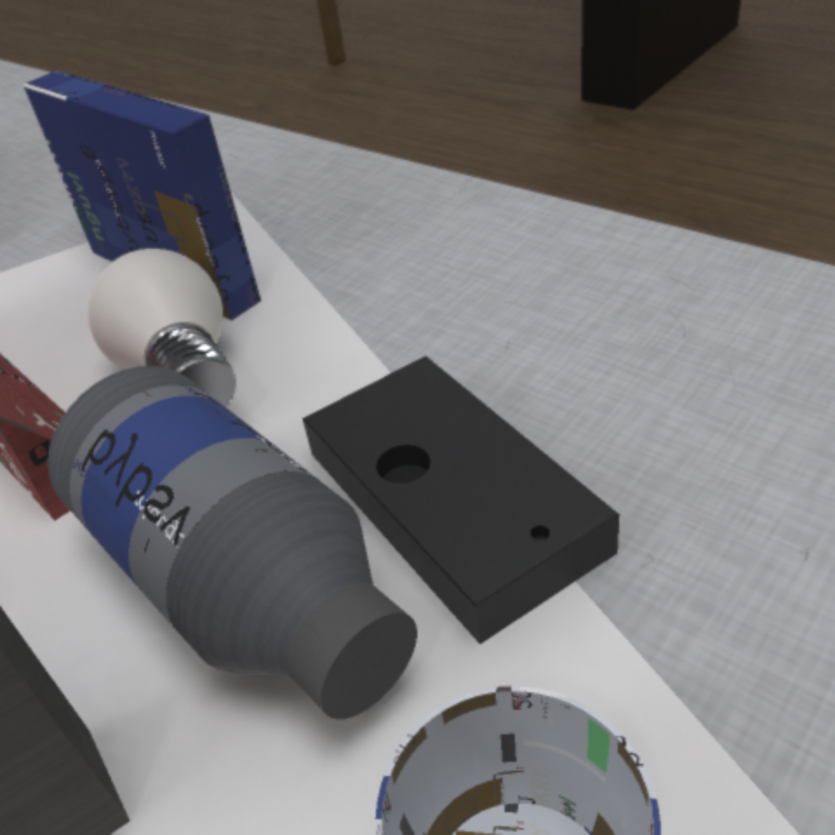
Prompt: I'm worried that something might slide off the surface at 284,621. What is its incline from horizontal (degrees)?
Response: 49 degrees.

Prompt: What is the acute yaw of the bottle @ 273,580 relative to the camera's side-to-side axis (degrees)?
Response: 47 degrees.

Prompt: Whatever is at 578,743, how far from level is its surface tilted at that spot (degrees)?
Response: 87 degrees.

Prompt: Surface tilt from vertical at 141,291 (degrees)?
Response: 59 degrees.

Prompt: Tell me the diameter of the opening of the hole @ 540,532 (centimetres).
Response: 0.6 centimeters.

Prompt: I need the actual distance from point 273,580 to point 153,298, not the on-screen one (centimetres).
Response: 14.6 centimeters.

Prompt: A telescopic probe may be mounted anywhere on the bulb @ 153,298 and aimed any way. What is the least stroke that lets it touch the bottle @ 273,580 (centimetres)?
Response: 0.9 centimeters.

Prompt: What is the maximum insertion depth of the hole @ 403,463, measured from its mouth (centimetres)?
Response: 0.9 centimeters.

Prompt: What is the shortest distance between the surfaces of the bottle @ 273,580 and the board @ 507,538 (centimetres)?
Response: 1.3 centimeters.

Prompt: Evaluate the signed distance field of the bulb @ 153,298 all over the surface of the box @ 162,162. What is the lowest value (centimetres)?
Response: 0.8 centimeters.

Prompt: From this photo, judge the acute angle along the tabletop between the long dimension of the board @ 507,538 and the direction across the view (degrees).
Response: 56 degrees.

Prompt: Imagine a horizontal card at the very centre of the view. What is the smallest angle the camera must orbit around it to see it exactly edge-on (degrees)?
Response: 41 degrees.

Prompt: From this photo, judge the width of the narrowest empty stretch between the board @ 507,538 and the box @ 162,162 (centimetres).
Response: 9.5 centimeters.

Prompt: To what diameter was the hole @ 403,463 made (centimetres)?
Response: 1.7 centimeters.

